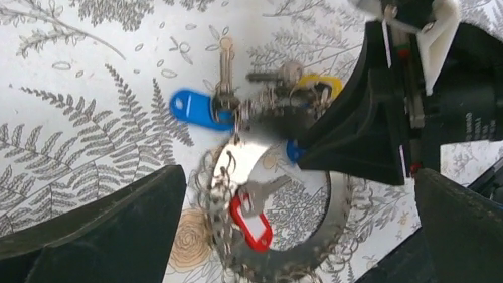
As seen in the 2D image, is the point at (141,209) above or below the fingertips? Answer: In the 2D image, the point at (141,209) is below the fingertips.
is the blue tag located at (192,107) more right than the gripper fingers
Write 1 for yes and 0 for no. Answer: 0
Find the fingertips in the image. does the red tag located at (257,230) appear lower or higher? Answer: In the image, the red tag located at (257,230) appears lower than the fingertips.
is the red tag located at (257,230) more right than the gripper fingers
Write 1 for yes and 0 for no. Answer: 0
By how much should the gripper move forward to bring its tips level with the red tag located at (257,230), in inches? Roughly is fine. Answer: About 2 in, forward only.
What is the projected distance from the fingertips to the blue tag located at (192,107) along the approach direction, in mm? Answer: That'd be 94 mm.
